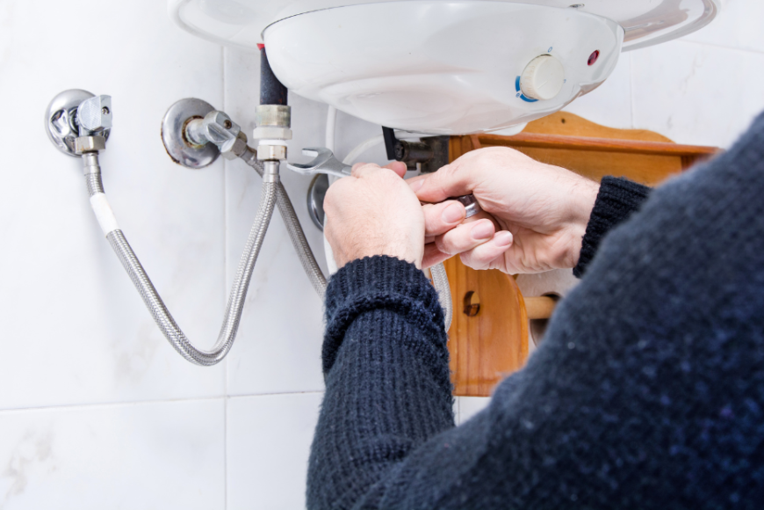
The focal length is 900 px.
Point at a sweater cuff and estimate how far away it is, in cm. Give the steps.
Position in the image: (378, 296)
Endpoints: (326, 309), (435, 290)
Span in the image = sqrt((435 - 326)^2 + (309 - 290)^2) = 111 px
True span ≈ 7.9 cm
Distance = focal length * true span / span in the image = 900 * 7.9 / 111 = 64.1 cm
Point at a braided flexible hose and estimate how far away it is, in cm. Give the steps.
Position in the image: (152, 292)
Endpoints: (89, 155), (239, 324)
Span in the image = sqrt((239 - 89)^2 + (324 - 155)^2) = 226 px
True span ≈ 20.7 cm
Distance = focal length * true span / span in the image = 900 * 20.7 / 226 = 82.4 cm
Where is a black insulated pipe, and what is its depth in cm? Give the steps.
Position in the image: (270, 83)
Endpoints: (260, 44), (275, 105)
Span in the image = sqrt((275 - 260)^2 + (105 - 44)^2) = 63 px
True span ≈ 5.8 cm
Distance = focal length * true span / span in the image = 900 * 5.8 / 63 = 82.9 cm
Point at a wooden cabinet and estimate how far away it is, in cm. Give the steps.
Position in the image: (498, 291)
Endpoints: (453, 382), (613, 128)
Span in the image = sqrt((613 - 453)^2 + (382 - 128)^2) = 300 px
True span ≈ 30.8 cm
Distance = focal length * true span / span in the image = 900 * 30.8 / 300 = 92.4 cm
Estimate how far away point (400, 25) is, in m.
0.655
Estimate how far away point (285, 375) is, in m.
0.928
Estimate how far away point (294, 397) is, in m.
0.931
